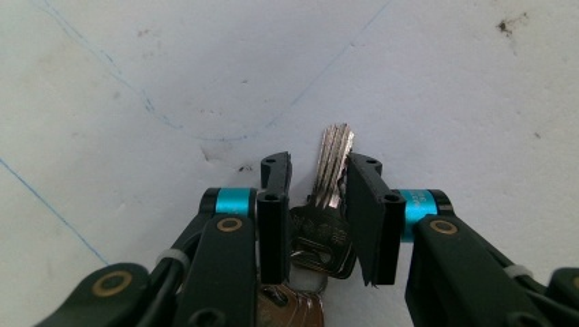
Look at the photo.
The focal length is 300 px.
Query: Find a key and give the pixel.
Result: (332, 169)
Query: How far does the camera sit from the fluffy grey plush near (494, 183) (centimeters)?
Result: Not in view
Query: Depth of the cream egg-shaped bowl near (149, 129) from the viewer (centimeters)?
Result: Cream egg-shaped bowl not visible
